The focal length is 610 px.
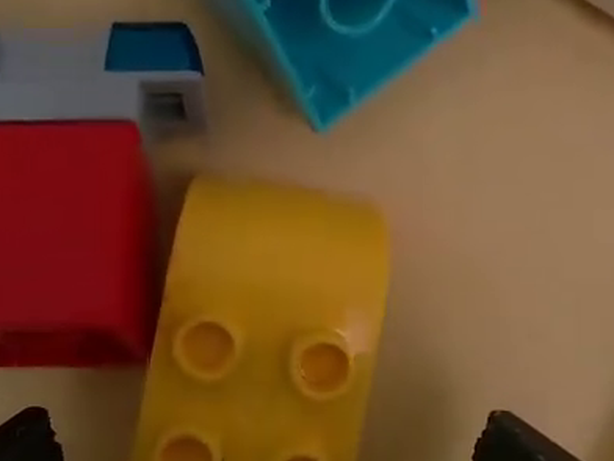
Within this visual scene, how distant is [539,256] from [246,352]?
57mm

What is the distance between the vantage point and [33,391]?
106mm

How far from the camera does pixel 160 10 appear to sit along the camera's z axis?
0.346 ft

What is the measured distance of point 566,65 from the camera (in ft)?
0.365

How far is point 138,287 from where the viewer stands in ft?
0.281

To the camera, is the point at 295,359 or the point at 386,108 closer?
the point at 295,359

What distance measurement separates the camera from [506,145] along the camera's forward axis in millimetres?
111

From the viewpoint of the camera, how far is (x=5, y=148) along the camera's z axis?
0.269ft

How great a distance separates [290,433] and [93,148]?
49 millimetres

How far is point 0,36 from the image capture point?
92 millimetres

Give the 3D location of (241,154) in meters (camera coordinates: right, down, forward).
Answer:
(-0.012, -0.013, 0.108)

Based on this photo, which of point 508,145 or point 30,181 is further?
point 508,145

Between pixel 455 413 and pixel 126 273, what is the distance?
0.065 m

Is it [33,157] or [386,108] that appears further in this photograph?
[386,108]

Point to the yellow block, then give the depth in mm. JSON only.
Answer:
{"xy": [257, 372], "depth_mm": 87}

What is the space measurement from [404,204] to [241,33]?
0.041m

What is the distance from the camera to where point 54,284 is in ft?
0.252

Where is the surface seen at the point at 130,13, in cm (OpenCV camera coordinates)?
(-3.1, -3.8, 10.5)
